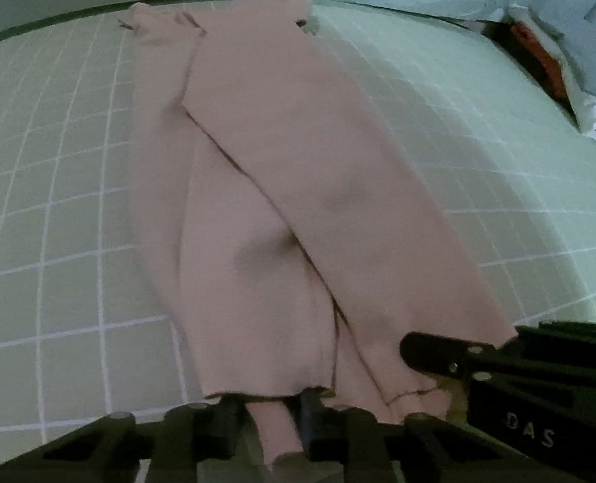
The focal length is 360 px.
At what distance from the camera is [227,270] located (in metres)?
0.162

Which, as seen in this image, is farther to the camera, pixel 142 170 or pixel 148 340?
pixel 142 170

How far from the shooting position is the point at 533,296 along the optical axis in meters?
0.227

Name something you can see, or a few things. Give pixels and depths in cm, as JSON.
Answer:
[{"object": "green gridded mat", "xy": [6, 246], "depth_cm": 16.2}, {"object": "pale pink garment", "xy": [272, 188], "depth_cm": 19.8}]

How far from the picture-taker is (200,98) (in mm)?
247

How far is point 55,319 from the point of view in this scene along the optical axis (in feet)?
0.478

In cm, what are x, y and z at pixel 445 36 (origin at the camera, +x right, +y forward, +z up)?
(26.5, 53.6, 38.1)

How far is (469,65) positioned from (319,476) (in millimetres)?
579

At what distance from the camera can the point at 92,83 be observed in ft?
0.858

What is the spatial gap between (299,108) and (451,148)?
14.8 cm

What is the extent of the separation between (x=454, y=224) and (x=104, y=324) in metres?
0.231

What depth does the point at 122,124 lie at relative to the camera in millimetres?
233

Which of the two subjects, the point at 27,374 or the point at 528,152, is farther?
the point at 528,152

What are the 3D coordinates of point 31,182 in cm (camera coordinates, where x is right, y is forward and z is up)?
(-17.4, 19.1, 4.8)

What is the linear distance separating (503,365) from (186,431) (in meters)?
0.117

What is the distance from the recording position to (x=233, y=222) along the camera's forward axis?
181mm

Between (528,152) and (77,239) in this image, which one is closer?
(77,239)

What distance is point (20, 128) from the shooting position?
0.220 metres
